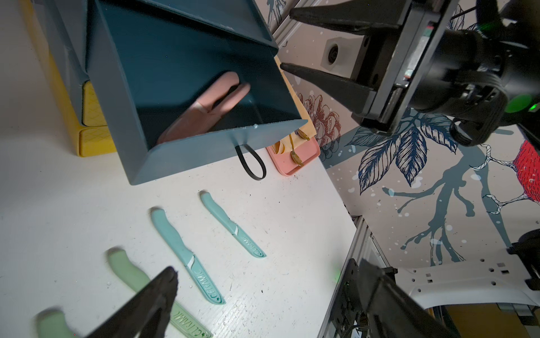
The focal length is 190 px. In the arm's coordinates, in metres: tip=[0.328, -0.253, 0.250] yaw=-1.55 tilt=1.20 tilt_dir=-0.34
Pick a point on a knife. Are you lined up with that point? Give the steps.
Knife: pixel (167, 231)
Spot straight below the gripper: (147, 290)
Offset right in the picture ≈ 0.003 m
Offset up in the picture ≈ 0.069 m
Picture right, in the arm's axes = (cos(yaw), sin(yaw)) = (cos(-1.55), sin(-1.55)) = (0.021, -1.000)
Picture up, in the arm's axes = (-sin(yaw), cos(yaw)) = (1.000, 0.021)
Move = offset right × picture right + offset up × picture up = 0.003 × (0.021, -1.000) + 0.069 × (1.000, 0.021) = (0.069, -0.002) m
New position = tip + move = (0.328, -0.253) + (0.069, -0.002) = (0.397, -0.255) m
Length of the move = √(0.069² + (-0.002)²) = 0.069 m
Lined up (within 0.02 m)? 0.069 ≥ 0.02, so no
